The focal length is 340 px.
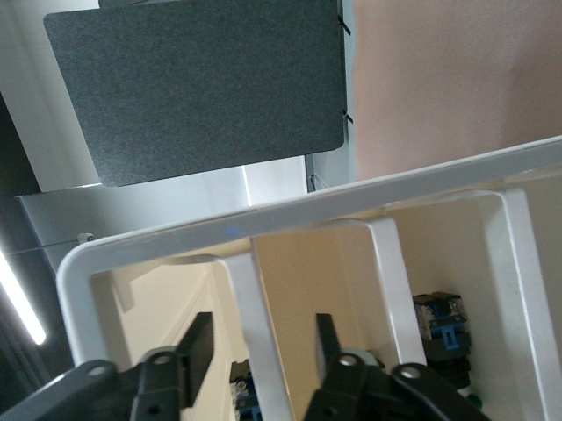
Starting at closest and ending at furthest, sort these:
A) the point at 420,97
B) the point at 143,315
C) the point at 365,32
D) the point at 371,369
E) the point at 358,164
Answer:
the point at 371,369, the point at 143,315, the point at 420,97, the point at 365,32, the point at 358,164

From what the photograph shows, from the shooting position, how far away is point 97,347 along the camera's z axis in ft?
0.442

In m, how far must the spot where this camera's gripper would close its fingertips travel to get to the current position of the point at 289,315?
0.065

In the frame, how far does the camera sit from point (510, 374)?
0.636ft

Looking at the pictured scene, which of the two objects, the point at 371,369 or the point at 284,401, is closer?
the point at 371,369

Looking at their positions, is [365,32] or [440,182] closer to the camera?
[440,182]

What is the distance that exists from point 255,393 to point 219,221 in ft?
0.401

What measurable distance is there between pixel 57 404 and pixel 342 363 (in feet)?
0.277

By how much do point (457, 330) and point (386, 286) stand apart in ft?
0.370

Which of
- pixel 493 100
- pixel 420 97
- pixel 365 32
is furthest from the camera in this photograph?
pixel 365 32

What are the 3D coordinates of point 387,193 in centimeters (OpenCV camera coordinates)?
(4.6, -0.9, 14.9)

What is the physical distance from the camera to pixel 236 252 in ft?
0.474

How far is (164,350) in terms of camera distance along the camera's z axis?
0.398 ft

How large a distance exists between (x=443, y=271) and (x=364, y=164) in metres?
0.373

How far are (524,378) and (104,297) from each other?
215mm

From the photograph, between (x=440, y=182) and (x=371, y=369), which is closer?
(x=371, y=369)

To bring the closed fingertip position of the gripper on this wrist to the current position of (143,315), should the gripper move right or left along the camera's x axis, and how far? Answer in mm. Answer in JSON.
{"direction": "left", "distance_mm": 64}

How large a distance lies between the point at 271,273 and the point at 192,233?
9.3cm

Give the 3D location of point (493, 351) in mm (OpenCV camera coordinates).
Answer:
(129, 84, 206)

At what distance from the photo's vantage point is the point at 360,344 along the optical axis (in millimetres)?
234

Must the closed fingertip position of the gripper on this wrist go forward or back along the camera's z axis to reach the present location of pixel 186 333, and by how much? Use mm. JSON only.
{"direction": "back", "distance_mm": 26}

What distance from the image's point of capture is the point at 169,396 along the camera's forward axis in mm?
89

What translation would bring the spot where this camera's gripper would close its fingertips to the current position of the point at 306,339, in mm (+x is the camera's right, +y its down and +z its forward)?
(26, 22, 63)

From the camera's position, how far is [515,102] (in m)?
0.264

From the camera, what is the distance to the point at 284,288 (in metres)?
0.226

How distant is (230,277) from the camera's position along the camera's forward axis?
0.145 meters

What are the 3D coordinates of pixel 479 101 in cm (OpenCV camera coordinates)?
(17.5, -10.1, 30.2)
